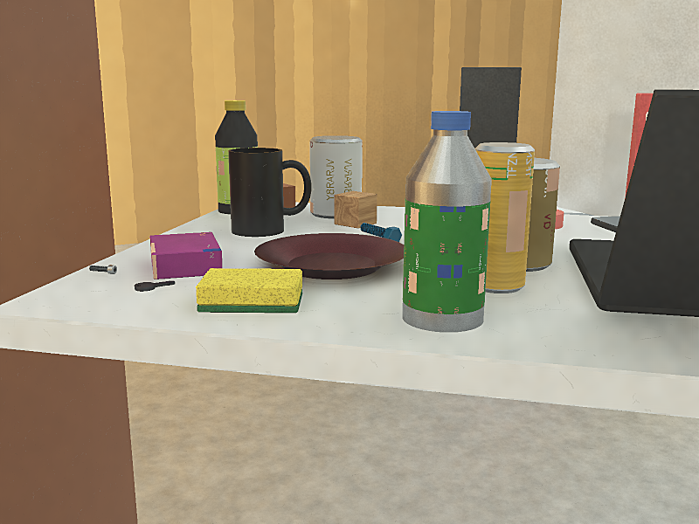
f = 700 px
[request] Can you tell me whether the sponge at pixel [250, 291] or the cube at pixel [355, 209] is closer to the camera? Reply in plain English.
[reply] From the camera's viewpoint, the closer of the sponge at pixel [250, 291] and the cube at pixel [355, 209] is the sponge.
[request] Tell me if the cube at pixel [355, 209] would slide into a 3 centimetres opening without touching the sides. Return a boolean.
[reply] False
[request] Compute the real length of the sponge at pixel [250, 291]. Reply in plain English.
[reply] The longest measurement of the sponge at pixel [250, 291] is around 8.8 centimetres.
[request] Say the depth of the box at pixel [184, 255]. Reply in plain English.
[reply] The distance between the camera and the box at pixel [184, 255] comes out to 68.6 centimetres.
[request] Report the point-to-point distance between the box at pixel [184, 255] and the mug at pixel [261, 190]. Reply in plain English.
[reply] Measured point to point, the box at pixel [184, 255] and the mug at pixel [261, 190] are 19.5 centimetres apart.
